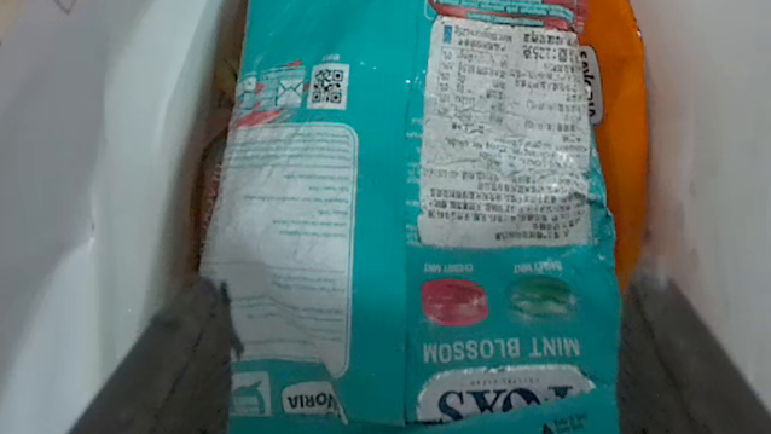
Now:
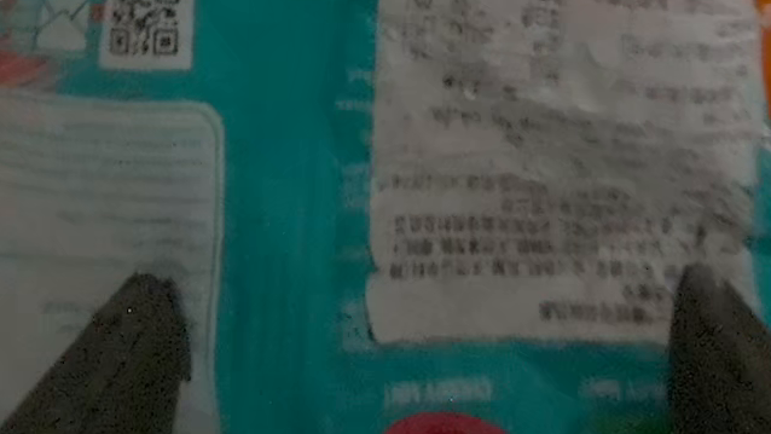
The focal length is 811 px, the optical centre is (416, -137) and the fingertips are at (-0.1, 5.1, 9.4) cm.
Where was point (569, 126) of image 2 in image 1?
[507, 144]
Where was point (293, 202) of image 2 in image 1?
[386, 177]
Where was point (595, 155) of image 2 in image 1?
[518, 158]
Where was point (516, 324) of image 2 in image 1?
[484, 241]
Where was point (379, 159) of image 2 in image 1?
[424, 160]
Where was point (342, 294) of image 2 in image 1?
[407, 221]
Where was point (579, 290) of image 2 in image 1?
[513, 226]
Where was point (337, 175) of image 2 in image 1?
[406, 166]
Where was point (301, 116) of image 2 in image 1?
[391, 138]
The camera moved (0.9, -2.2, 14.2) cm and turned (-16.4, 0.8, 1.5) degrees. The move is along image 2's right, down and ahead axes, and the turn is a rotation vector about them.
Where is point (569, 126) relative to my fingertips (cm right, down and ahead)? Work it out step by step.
Same point in image 1: (507, 144)
Lens distortion: small, but non-square pixels can throw off triangulation
Estimated depth: about 9.6 cm
Right of the camera: about 1.8 cm
Down from the camera: about 2.9 cm
Offset = (right, down, depth) - fingertips = (1.8, 2.9, 9.6) - (-0.1, 5.1, 9.4) = (1.9, -2.2, 0.2) cm
Is that point where the fingertips would close? no
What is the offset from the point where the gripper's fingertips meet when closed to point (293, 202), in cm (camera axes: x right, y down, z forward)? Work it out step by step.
Same point in image 1: (386, 177)
Lens distortion: small, but non-square pixels can throw off triangulation
Estimated depth: about 9.3 cm
Right of the camera: about -1.4 cm
Down from the camera: about 3.7 cm
Offset = (right, down, depth) - fingertips = (-1.4, 3.7, 9.3) - (-0.1, 5.1, 9.4) = (-1.3, -1.4, -0.1) cm
Is that point where the fingertips would close? maybe
